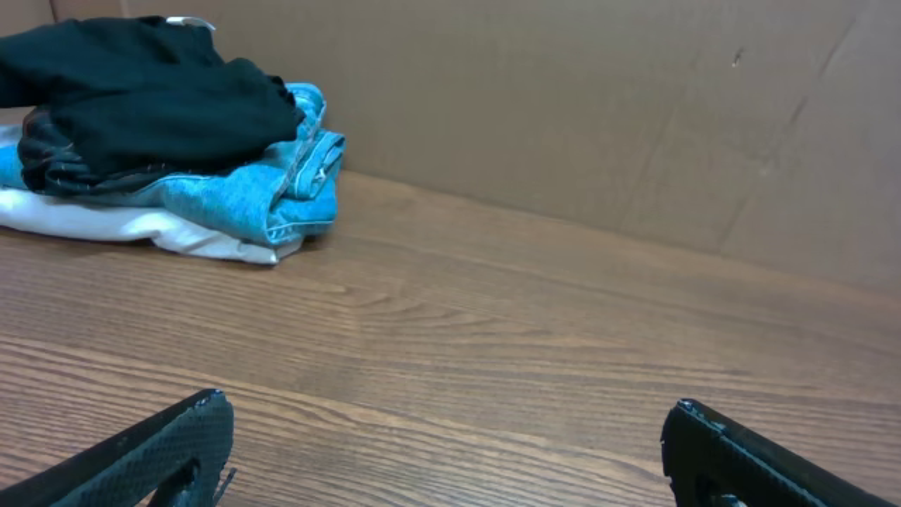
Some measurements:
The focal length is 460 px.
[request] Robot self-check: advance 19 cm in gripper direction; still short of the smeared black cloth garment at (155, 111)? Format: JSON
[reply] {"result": true}
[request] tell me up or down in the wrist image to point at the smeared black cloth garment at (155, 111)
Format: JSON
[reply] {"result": "up"}
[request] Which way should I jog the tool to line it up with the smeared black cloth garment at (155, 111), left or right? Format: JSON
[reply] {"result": "left"}
